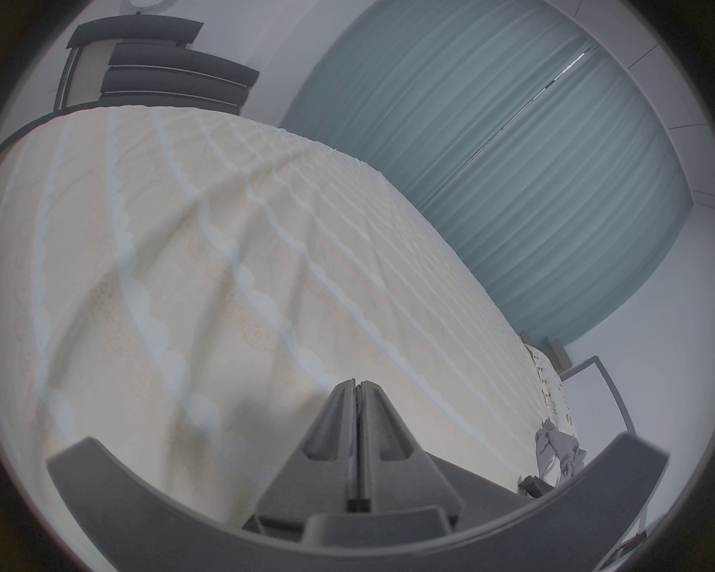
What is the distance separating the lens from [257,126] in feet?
1.114

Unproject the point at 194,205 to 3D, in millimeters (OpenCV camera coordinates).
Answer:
(-148, -74, 135)

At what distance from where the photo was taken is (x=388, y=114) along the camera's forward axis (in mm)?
1142

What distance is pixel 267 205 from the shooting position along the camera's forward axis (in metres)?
0.207

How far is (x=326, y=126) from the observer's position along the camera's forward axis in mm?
1382

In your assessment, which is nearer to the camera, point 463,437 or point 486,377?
point 463,437

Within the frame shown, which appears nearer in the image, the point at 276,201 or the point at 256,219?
the point at 256,219

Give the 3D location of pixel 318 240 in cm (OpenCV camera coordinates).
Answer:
(-4.7, -5.8, 23.5)

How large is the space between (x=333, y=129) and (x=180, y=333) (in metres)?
1.887

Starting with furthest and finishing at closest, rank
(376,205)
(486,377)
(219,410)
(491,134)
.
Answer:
(491,134) → (376,205) → (486,377) → (219,410)

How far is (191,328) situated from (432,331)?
293 mm

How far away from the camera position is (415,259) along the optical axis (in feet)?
1.428

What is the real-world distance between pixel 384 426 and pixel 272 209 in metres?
0.235

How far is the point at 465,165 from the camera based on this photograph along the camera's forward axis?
3.545 ft

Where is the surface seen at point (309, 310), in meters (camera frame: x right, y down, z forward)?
(-0.041, 0.020, 0.164)

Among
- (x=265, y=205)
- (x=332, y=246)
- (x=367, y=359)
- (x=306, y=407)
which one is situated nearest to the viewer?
(x=306, y=407)

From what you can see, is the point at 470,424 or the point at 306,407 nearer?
the point at 306,407

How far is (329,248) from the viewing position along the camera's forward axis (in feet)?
0.780

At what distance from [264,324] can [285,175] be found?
0.263 meters

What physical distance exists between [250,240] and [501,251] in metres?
1.547

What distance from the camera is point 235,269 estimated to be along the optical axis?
0.448ft

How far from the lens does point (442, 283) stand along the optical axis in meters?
0.464

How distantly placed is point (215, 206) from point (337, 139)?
5.618 feet
